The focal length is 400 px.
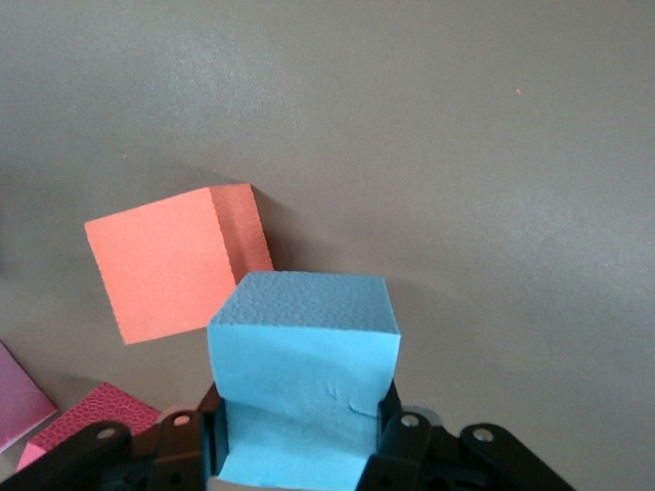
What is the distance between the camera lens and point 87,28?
218 millimetres

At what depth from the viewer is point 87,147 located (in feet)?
0.754

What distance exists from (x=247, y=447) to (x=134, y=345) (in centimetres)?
15.2

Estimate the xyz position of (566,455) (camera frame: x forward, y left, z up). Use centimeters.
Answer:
(23.7, -14.2, -12.4)

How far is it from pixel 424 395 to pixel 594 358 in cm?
9.9

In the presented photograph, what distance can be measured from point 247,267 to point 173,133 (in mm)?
94

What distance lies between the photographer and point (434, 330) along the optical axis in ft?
0.755

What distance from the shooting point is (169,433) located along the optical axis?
109mm

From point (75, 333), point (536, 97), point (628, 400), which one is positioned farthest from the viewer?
point (75, 333)

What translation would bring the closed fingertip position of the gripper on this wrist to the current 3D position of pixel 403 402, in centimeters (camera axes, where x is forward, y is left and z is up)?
(7.6, -5.4, -3.0)

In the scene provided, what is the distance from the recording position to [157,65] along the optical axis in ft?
0.715

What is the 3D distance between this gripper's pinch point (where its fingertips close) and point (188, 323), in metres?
0.065

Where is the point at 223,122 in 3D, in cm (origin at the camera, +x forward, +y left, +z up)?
(22.0, 6.0, 7.1)

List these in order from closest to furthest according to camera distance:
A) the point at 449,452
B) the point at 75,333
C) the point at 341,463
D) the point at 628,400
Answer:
1. the point at 449,452
2. the point at 341,463
3. the point at 628,400
4. the point at 75,333

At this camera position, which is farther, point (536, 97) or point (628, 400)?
point (628, 400)

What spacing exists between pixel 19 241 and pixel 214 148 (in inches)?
5.48

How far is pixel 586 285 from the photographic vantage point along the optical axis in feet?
0.715

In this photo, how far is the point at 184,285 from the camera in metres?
0.180

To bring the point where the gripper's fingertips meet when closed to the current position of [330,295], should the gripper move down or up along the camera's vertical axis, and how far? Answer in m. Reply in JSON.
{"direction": "up", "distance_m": 0.046}

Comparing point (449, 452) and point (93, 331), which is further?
point (93, 331)

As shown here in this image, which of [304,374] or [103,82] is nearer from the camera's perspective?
[304,374]

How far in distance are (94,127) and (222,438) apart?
193 millimetres

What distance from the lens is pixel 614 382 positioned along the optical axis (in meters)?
0.226

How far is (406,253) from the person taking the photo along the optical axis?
224 mm

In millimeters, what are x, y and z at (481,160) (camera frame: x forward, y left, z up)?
(211, -81, 48)

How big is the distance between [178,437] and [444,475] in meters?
0.072

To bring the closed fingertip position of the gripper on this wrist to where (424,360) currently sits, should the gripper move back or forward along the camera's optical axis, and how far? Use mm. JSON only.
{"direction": "forward", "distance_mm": 70}
